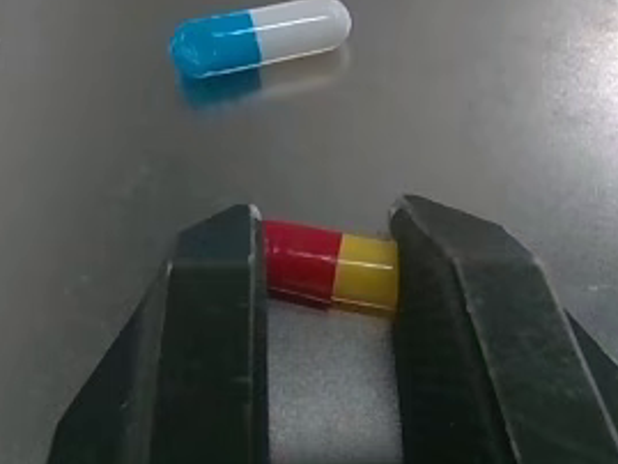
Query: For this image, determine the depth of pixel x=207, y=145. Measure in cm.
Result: about 10.8 centimeters
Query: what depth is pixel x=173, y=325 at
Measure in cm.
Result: about 7.5 centimeters
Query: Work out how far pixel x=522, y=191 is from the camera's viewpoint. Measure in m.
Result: about 0.106 meters
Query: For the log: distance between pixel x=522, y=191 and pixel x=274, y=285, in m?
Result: about 0.031 meters
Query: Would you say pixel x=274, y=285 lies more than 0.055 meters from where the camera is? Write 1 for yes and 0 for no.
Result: 1
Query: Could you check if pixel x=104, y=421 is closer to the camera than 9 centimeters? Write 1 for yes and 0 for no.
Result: 1
